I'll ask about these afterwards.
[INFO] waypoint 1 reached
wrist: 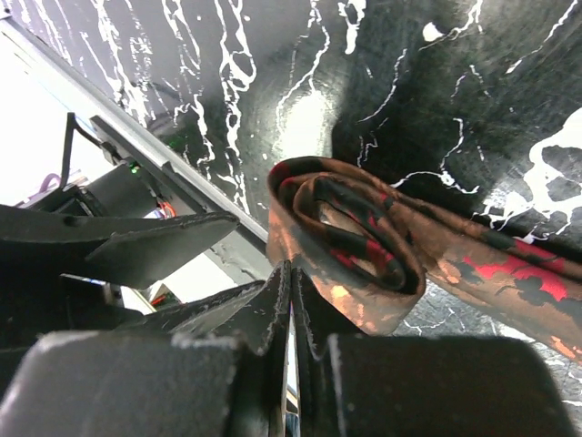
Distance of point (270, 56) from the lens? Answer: 17.4cm
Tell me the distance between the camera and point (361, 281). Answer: 14.2cm
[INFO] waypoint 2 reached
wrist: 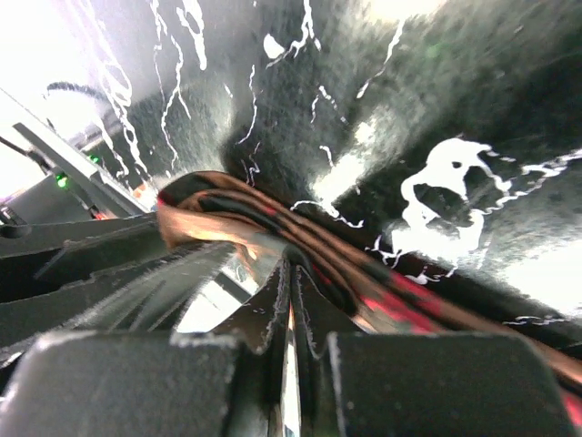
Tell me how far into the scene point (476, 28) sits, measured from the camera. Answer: 6.3cm
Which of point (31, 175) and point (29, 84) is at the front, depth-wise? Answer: point (29, 84)
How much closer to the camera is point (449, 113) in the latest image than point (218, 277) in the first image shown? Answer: 40.6cm
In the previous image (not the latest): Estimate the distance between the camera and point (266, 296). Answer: 10.3cm
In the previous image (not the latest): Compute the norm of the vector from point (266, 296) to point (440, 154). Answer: 9.3cm
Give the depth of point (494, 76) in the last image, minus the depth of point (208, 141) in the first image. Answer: -20.5cm
